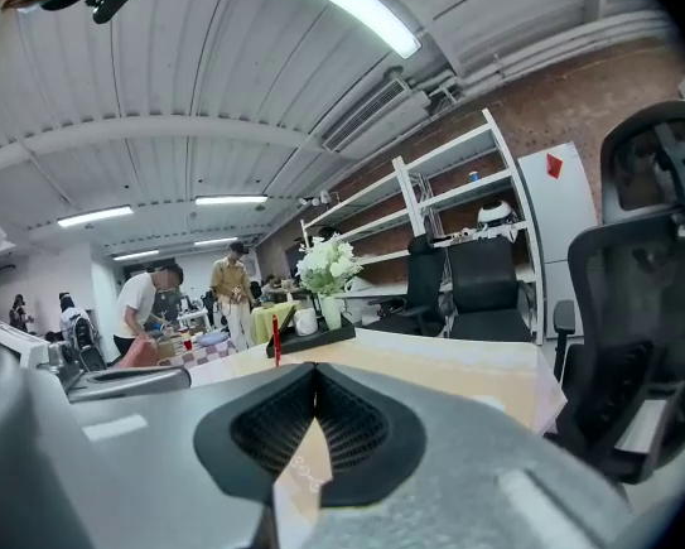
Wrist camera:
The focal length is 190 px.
Work out how far the point at (322, 141) is from the point at (469, 139). Measure in cm. Answer in JSON.
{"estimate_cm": 184}
Who's closer to the camera, the point at (266, 221) or the point at (264, 150)? Answer in JSON.
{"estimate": "point at (264, 150)"}
At what distance from the camera does the point at (274, 178) appear? Measure in cm. Answer in JSON.
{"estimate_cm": 303}
Tell me how much more distant the point at (322, 141) is than the point at (469, 139). Measure in cm. Answer in JSON.
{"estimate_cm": 99}
the depth at the point at (398, 153)? Measure in cm. Answer in JSON.
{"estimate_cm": 234}
